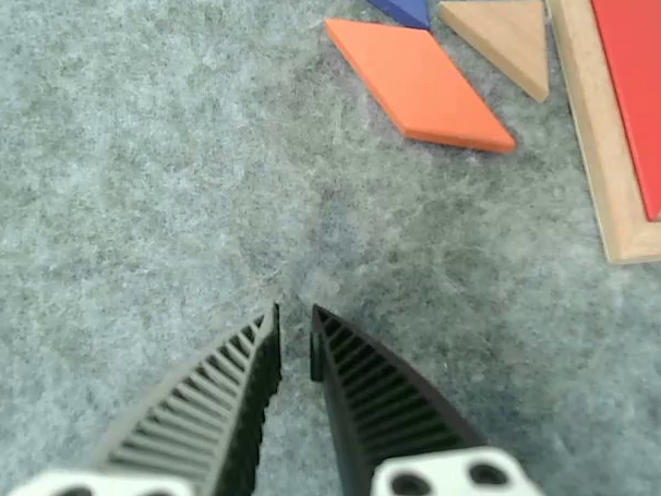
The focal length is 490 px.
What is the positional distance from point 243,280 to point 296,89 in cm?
6.6

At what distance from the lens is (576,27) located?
0.158 m

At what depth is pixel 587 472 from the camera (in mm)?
131

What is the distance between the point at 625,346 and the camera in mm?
138

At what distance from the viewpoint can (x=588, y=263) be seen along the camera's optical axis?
14.4 centimetres

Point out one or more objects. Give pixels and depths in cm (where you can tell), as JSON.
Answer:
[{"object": "dark blue triangle", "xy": [400, 1]}, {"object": "tan triangle", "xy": [504, 40], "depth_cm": 16.0}, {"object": "orange parallelogram", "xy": [421, 84], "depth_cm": 15.4}]

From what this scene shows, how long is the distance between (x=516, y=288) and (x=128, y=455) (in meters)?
0.110

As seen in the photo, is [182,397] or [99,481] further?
[182,397]

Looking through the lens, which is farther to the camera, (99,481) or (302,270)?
(302,270)

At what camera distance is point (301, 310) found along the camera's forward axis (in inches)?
5.75

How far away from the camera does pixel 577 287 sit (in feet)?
0.469

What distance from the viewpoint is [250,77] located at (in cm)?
16.6

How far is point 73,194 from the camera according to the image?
0.527 ft

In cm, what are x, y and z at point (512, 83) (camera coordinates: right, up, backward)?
(5.9, 5.3, -16.1)

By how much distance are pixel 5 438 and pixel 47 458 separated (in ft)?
0.048

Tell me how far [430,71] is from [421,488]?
12.5 centimetres

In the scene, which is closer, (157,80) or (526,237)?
(526,237)

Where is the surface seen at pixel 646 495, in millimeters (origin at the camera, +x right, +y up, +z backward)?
(83, -65, -128)
